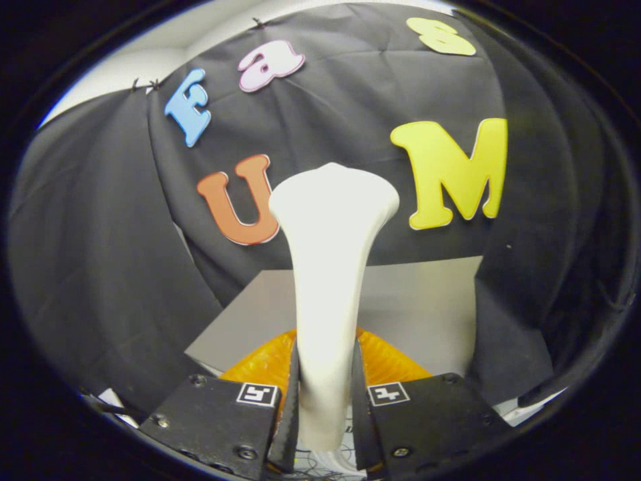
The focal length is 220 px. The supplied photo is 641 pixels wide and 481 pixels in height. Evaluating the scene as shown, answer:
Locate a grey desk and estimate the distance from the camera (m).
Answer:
(416,301), 0.298 m

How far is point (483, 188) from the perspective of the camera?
0.44 m

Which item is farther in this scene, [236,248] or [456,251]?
[236,248]

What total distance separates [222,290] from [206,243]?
0.25m

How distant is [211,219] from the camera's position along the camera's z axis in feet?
2.27

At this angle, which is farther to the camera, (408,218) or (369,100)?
(408,218)

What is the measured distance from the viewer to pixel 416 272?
368 mm

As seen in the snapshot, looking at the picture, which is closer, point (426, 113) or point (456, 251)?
point (426, 113)

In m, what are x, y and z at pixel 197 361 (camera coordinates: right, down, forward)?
(-0.209, 0.229, 0.259)

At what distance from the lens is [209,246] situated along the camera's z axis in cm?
71.0

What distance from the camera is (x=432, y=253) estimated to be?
57.6 cm

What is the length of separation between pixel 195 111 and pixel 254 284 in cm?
67.5

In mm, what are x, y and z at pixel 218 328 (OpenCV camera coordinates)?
(-196, 188, 341)

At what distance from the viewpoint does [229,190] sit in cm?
62.9

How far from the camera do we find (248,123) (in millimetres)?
510

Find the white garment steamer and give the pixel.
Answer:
(329,267)

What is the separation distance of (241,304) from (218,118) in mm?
622

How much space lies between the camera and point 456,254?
55.7cm

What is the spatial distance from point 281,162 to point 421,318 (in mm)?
540

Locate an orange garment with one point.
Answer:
(386, 361)
